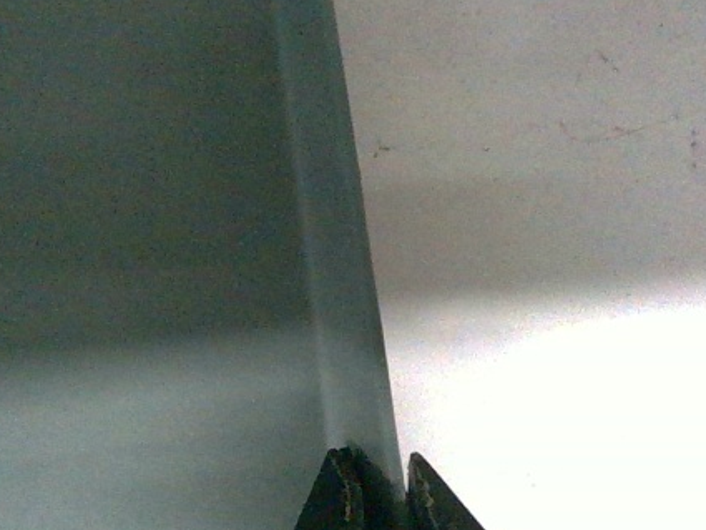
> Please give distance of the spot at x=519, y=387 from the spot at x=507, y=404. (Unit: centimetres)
roughly 0.4 centimetres
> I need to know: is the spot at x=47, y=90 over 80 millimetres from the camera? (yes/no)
yes
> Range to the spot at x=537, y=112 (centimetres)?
roughly 12.7 centimetres
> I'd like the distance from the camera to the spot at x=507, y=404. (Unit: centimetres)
roughly 11.0 centimetres
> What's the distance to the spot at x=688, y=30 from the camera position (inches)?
roughly 5.3 inches
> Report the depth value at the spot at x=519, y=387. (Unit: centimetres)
roughly 11.1 centimetres
